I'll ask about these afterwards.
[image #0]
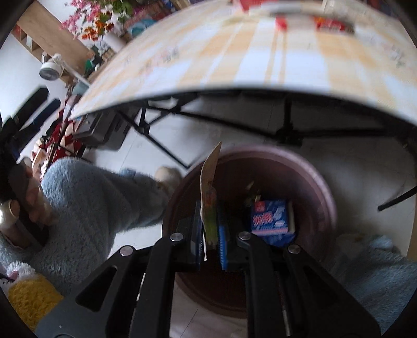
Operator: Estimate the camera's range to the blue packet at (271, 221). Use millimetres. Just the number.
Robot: 321
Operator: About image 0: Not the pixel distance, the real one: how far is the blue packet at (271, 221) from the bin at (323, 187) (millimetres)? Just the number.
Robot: 178
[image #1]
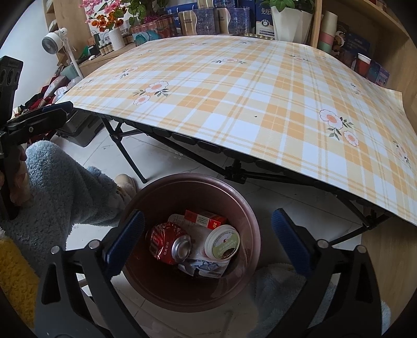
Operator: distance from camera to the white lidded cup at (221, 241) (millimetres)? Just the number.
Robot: 318
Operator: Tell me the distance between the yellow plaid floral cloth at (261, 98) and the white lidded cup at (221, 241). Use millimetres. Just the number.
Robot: 284
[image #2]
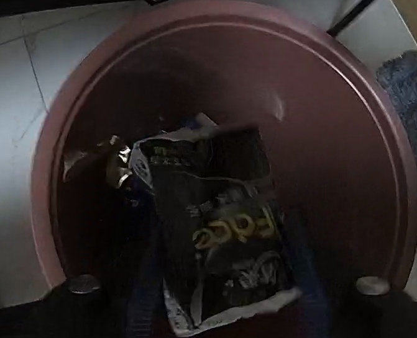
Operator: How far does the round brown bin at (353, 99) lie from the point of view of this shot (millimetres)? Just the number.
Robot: 276
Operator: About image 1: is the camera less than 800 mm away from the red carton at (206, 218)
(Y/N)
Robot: Y.
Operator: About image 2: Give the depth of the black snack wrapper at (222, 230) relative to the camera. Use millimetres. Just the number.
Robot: 112
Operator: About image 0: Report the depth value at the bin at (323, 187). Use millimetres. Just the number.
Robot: 170
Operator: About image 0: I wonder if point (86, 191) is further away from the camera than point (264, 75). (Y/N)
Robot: Y.
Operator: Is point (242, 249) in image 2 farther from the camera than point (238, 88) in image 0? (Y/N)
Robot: Y.
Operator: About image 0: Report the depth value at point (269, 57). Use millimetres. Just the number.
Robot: 86
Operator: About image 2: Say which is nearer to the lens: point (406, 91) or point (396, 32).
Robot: point (406, 91)
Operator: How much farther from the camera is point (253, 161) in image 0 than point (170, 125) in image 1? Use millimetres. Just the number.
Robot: 85
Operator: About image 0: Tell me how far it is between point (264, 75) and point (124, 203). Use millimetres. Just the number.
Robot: 357
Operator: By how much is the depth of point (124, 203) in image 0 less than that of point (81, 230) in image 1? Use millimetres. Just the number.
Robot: 268
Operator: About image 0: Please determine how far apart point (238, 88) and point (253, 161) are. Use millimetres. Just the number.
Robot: 181
